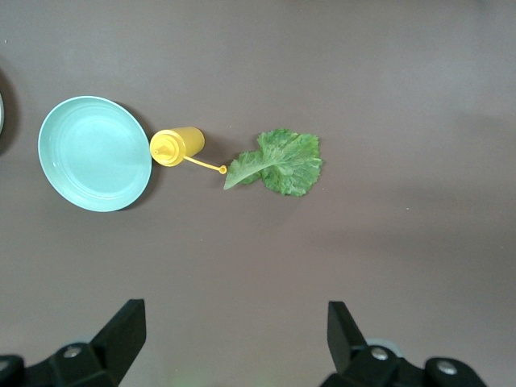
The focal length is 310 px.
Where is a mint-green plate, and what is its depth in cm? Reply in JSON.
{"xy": [95, 160], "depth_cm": 55.3}
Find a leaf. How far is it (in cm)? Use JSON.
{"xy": [287, 163], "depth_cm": 52.9}
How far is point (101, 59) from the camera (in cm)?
51.5
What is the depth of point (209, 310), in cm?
63.0
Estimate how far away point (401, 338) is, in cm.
62.8
